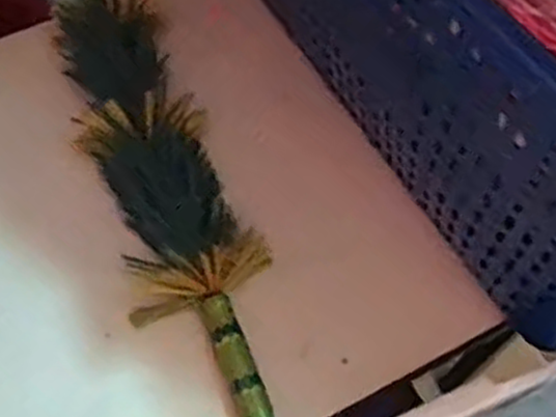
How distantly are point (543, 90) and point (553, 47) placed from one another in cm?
2.4

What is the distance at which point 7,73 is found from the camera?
700mm

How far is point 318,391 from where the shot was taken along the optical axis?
2.012 ft

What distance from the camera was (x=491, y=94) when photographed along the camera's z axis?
1.541 ft

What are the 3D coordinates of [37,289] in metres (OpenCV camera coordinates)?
(-0.195, 0.066, 0.633)

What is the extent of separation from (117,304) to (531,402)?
31.5 centimetres

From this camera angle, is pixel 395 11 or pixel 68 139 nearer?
pixel 395 11

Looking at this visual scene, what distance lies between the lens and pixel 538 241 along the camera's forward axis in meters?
0.513

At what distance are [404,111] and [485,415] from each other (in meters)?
0.226

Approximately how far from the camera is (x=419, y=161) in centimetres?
59.9

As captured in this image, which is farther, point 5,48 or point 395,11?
point 5,48

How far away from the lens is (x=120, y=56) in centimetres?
70.7

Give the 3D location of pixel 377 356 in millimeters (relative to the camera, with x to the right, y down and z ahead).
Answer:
(75, 114, 636)

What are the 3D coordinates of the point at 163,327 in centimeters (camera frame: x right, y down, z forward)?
(-9.1, 9.2, 62.1)

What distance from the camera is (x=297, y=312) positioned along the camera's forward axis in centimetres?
65.4

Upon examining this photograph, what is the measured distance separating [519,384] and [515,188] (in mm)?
168

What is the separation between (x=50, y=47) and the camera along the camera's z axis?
0.711 meters

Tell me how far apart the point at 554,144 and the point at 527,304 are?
0.191 metres

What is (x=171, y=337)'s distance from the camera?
0.617 metres

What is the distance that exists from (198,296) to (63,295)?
0.111 m

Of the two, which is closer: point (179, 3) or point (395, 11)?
point (395, 11)
